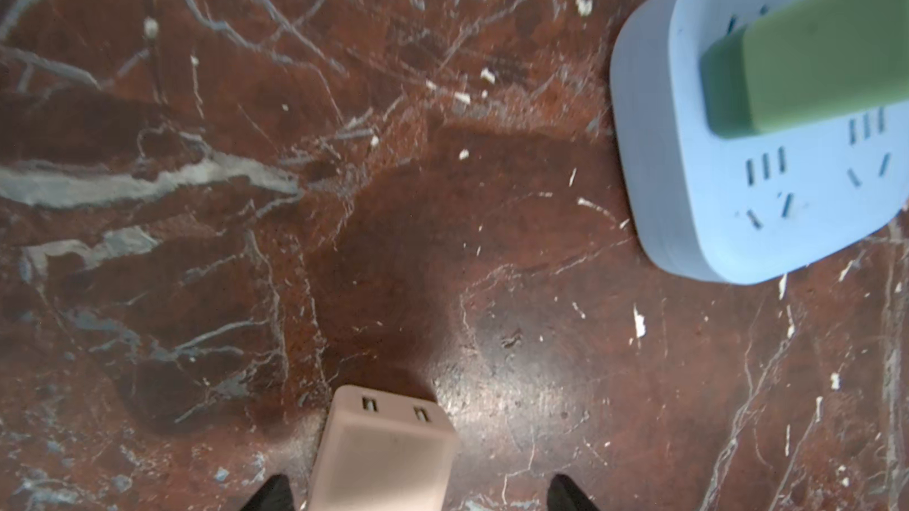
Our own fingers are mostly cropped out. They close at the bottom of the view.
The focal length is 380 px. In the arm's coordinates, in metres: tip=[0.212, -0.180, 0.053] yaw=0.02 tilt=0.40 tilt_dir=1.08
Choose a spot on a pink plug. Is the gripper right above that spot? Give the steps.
Pink plug: at (381, 473)
Going straight down, the gripper lands at: (404, 455)
Offset right in the picture ≈ -0.007 m
Offset up in the picture ≈ -0.005 m
Picture right, in the arm's axes = (cos(yaw), sin(yaw)) = (cos(0.02), sin(0.02)) = (1.000, 0.020)
Picture up, in the arm's axes = (-sin(yaw), cos(yaw)) = (-0.020, 1.000)
Move = offset right * picture right + offset up * picture up = -0.007 * (1.000, 0.020) + (-0.005) * (-0.020, 1.000) = (-0.007, -0.005) m
Goal = tip + move = (0.212, -0.180) + (-0.007, -0.005) = (0.205, -0.185) m
Length of the move = sqrt((-0.007)^2 + (-0.005)^2) = 0.009 m
Lined up (within 0.02 m)? 0.009 < 0.02, so yes
